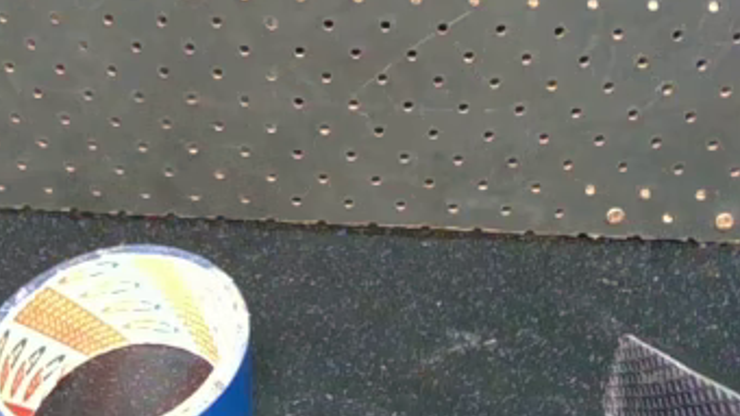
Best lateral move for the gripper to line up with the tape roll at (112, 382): left.
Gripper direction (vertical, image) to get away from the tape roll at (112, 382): up.
